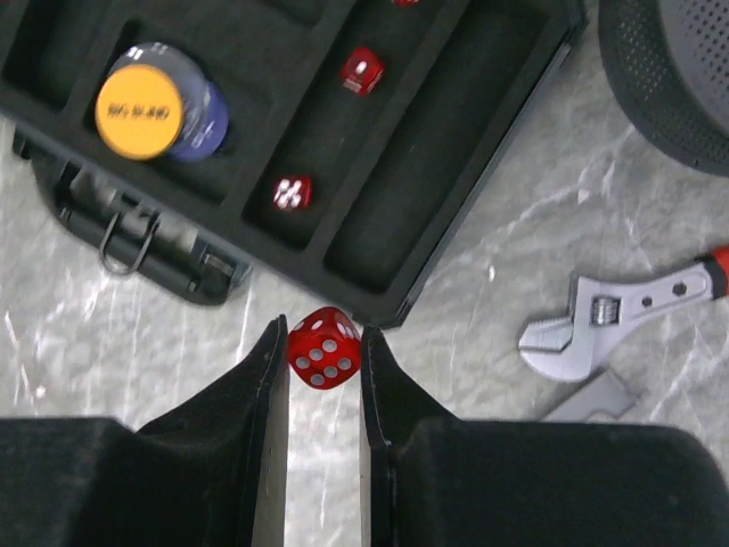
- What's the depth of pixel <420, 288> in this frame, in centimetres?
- 27.5 cm.
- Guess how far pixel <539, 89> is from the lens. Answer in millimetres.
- 260 mm.
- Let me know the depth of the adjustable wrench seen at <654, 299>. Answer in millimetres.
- 315 mm.
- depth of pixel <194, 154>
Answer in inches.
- 11.1 in.
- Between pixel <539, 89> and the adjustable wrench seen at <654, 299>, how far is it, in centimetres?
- 15.5 cm.
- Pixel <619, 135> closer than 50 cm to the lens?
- Yes.
